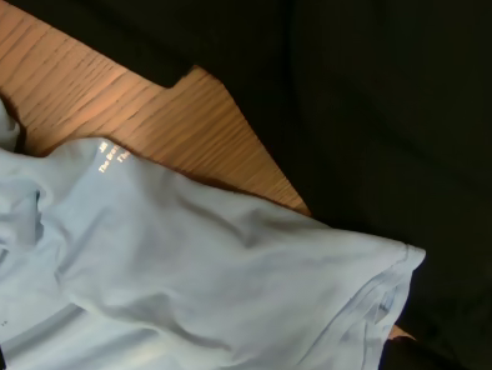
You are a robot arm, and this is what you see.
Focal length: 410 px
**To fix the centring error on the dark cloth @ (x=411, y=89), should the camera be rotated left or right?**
right

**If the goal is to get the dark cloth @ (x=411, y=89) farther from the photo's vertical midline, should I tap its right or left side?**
left

